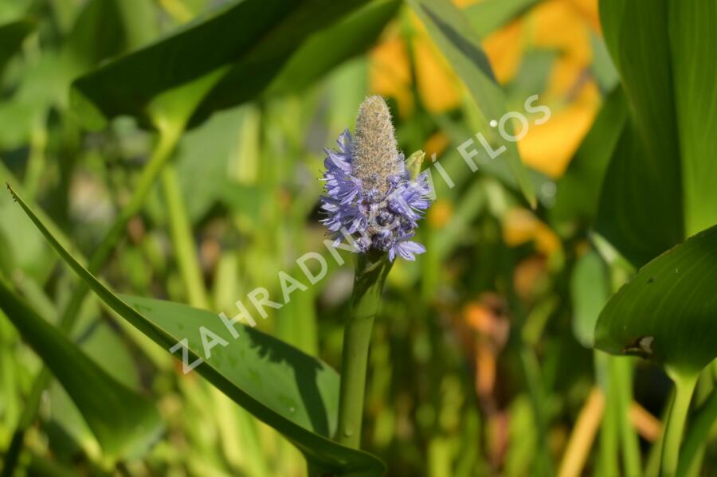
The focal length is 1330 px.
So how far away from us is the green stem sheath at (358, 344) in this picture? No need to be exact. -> 0.50m
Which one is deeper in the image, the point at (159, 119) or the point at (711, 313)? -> The point at (159, 119)
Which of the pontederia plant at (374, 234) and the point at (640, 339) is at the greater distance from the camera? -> The point at (640, 339)
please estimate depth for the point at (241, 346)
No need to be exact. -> 0.53m
